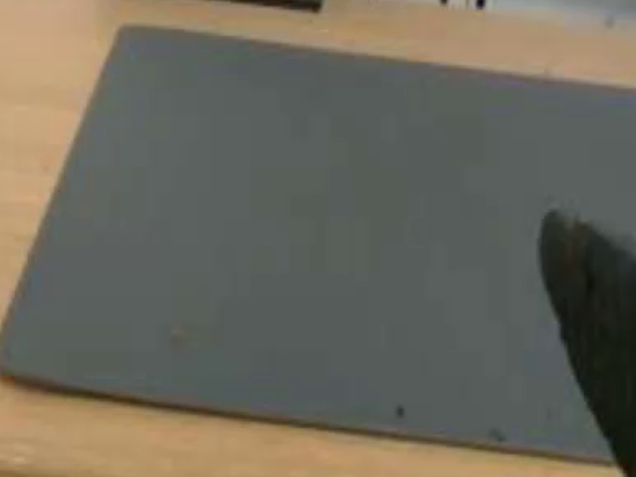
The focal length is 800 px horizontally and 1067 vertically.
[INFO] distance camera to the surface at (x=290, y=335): 26.7 cm
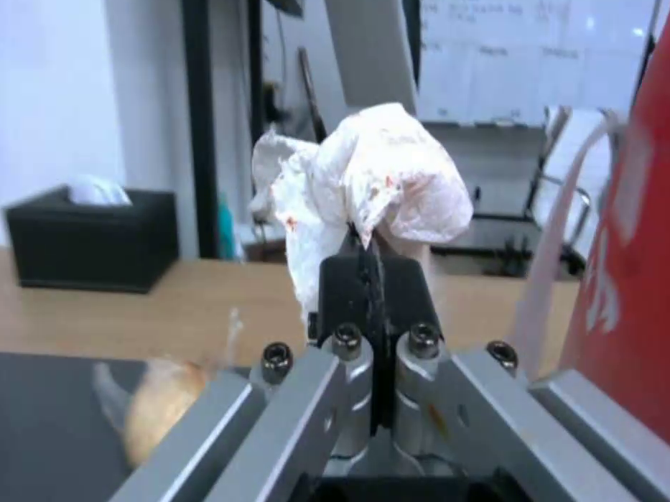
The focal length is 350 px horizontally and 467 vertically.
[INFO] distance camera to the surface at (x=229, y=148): 114.1 cm
